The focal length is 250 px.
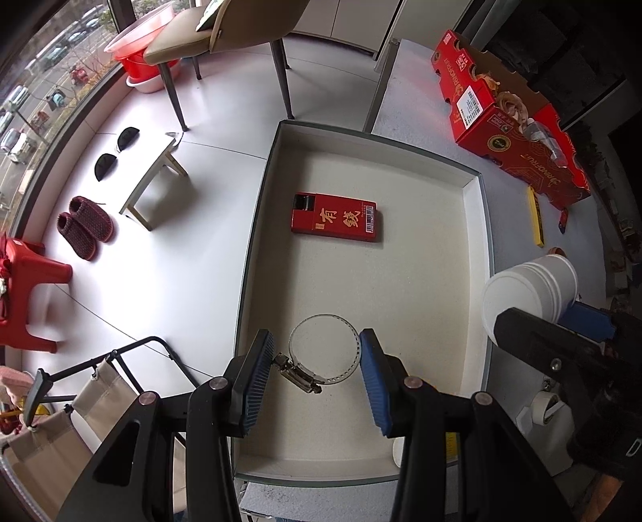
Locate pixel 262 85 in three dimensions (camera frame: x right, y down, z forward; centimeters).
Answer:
(-23.7, -85.1, 85.9)

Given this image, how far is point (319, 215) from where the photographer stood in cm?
18.8

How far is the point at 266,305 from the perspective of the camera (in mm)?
181

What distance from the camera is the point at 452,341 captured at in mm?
197

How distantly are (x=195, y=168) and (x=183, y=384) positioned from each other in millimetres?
726

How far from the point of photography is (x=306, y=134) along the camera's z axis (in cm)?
19.1

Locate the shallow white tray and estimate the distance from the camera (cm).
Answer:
(477, 248), 20.4 cm

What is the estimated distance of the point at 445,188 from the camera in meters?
0.222

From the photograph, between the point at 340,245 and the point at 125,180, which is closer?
the point at 340,245

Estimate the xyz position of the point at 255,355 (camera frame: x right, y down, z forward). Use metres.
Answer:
(-0.024, 0.033, 0.094)

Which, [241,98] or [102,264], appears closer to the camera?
[102,264]

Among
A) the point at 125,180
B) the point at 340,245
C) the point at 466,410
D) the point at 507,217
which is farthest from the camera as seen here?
the point at 125,180

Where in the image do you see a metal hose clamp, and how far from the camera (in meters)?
[324, 353], 0.123 meters

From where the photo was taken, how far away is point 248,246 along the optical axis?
0.512 feet

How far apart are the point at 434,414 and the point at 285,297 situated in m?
0.140

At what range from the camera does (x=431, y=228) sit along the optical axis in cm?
21.3

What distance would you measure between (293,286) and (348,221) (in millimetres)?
67

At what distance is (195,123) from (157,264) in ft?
1.950

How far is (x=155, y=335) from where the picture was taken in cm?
64.2
